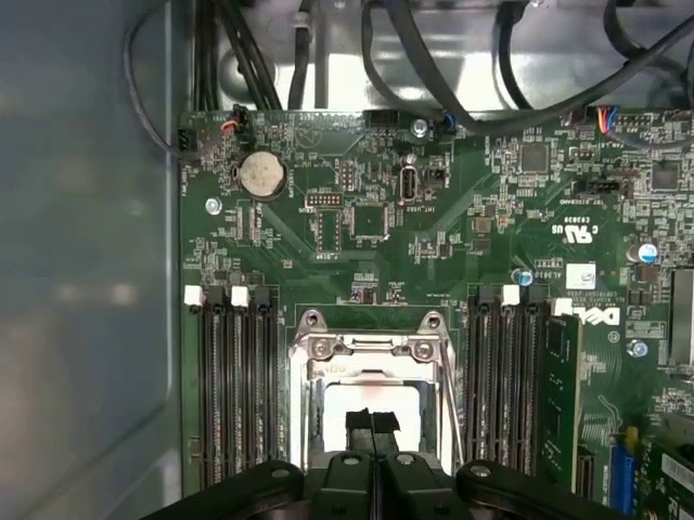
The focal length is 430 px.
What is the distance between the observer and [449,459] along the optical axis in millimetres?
199

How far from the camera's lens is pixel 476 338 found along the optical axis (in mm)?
196

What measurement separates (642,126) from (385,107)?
4.58 inches

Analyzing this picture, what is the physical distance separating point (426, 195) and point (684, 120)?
119 millimetres

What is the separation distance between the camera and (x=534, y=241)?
19.5 centimetres

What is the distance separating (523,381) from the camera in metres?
0.195

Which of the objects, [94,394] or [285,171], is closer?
[94,394]

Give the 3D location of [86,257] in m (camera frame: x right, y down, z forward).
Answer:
(-0.085, -0.003, 0.138)

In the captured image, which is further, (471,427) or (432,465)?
(471,427)

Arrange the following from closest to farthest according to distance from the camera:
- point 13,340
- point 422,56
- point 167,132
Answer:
point 13,340, point 422,56, point 167,132

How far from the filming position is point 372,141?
19.6cm

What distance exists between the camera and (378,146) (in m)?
0.196

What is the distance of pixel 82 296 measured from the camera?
0.136 metres

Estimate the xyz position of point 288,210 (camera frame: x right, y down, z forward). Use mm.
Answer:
(-27, -25, 199)

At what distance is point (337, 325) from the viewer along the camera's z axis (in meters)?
0.200

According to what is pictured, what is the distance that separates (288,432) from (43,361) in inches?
4.49

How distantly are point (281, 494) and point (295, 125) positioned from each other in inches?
6.04

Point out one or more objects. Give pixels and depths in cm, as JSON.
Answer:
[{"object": "green board", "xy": [325, 218], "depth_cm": 19.9}]
